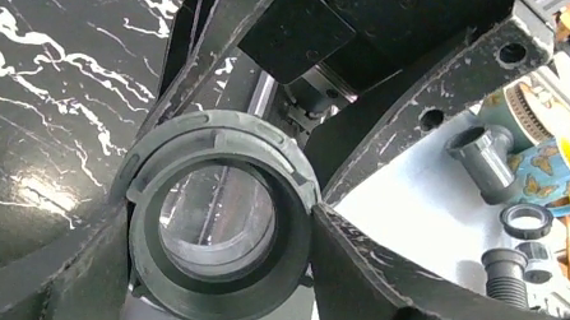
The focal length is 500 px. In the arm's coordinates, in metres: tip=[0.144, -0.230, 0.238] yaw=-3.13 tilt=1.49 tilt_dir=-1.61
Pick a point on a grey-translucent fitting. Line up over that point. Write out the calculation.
Grey-translucent fitting: pixel (212, 263)
Spot straight below the gripper: (183, 240)
Gap right in the picture ≈ 0.009 m
Gap up in the picture ≈ -0.007 m
Picture right, in the arm's axes = (cos(yaw), sin(yaw)) = (cos(-3.13), sin(-3.13)) = (-1.000, -0.012)
Picture up, in the arm's axes = (-sin(yaw), cos(yaw)) = (0.012, -1.000)
Move = gap right * picture right + gap up * picture up = 0.009 * (-1.000, -0.012) + (-0.007) * (0.012, -1.000) = (-0.009, 0.007) m
New position = tip + move = (0.144, -0.230) + (-0.009, 0.007) = (0.135, -0.223) m
Distance to move = sqrt((-0.009)^2 + 0.007^2) = 0.011 m
Lined up to begin with (within 0.02 m)? 0.011 < 0.02, so yes
